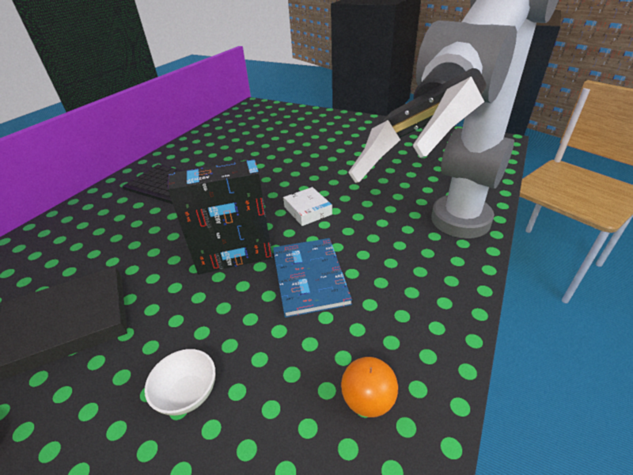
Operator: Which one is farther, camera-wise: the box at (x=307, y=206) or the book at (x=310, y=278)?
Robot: The box is the more distant one.
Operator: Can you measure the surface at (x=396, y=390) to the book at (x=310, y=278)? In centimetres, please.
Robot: I'd say 26.9 centimeters.
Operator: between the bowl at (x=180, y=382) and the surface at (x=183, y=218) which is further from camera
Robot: That's the surface at (x=183, y=218).
